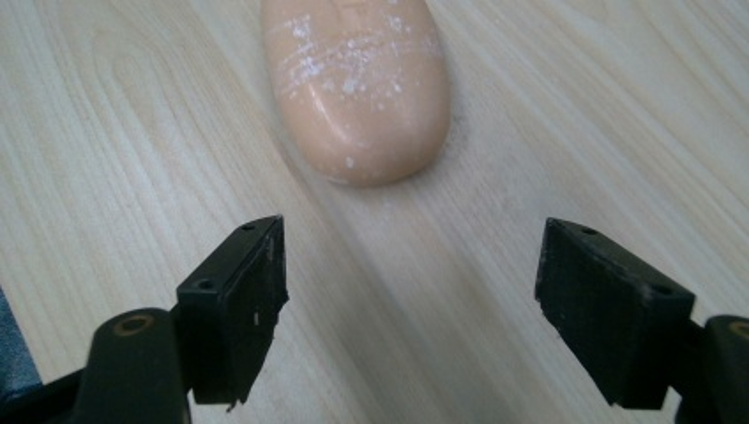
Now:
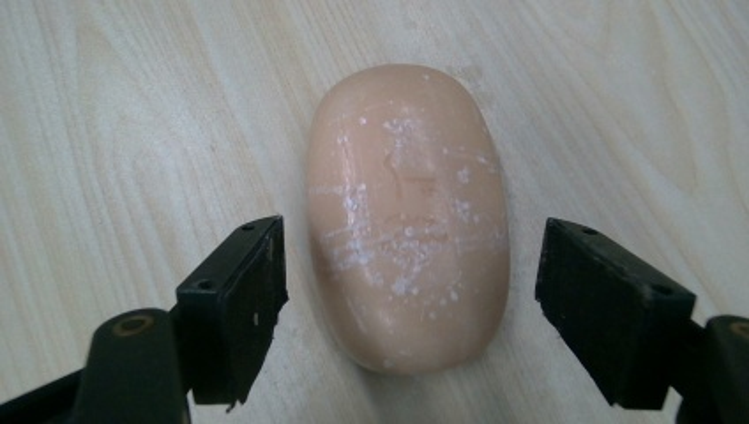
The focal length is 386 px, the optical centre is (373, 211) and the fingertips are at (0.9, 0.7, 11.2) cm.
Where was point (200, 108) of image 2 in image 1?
[167, 14]
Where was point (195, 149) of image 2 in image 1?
[166, 47]
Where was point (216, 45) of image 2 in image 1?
out of view
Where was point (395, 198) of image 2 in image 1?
[336, 20]
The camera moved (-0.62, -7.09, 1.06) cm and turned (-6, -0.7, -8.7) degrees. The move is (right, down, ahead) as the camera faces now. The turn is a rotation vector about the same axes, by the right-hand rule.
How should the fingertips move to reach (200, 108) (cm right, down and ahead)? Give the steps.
Match in image 1: (167, 14)
Lens distortion: small
Corrected for the turn = (167, 14) rotated by (6, 0.7, 8.7) degrees = (197, -70)
Disparity in y = -70 - 108 = -178 px
Pixels from centre = -70 - 211 = -281 px
Depth = (focal length * move down - pixels from centre * move ahead) / disparity = (386 * (-7.09) - (-281) * 1.06) / (-178) = (-2736.74 - (-297.86)) / (-178) = -2438.88 / (-178) = 13.7 cm
Right of the camera = (x - centre x) * depth / focal length = (200 - 373) * 13.7 / 386 = -6.1 cm
Down from the camera = (y - centre y) * depth / focal length = (108 - 211) * 13.7 / 386 = -3.7 cm
From the fingertips = (right, down, depth) - fingertips = (-6.1, -3.7, 13.7) - (0.9, 0.7, 11.2) = (-7.0, -4.4, 2.5) cm
Between the fingers? no
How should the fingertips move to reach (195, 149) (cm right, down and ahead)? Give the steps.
Match in image 1: (166, 47)
Lens distortion: small
Corrected for the turn = (166, 47) rotated by (6, 0.7, 8.7) degrees = (192, -33)
Disparity in y = -33 - 149 = -182 px
Pixels from centre = -33 - 211 = -244 px
Depth = (focal length * move down - pixels from centre * move ahead) / disparity = (386 * (-7.09) - (-244) * 1.06) / (-182) = (-2736.74 - (-258.64)) / (-182) = -2478.1 / (-182) = 13.6 cm
Right of the camera = (x - centre x) * depth / focal length = (195 - 373) * 13.6 / 386 = -6.3 cm
Down from the camera = (y - centre y) * depth / focal length = (149 - 211) * 13.6 / 386 = -2.2 cm
From the fingertips = (right, down, depth) - fingertips = (-6.3, -2.2, 13.6) - (0.9, 0.7, 11.2) = (-7.2, -2.9, 2.4) cm
Between the fingers? no
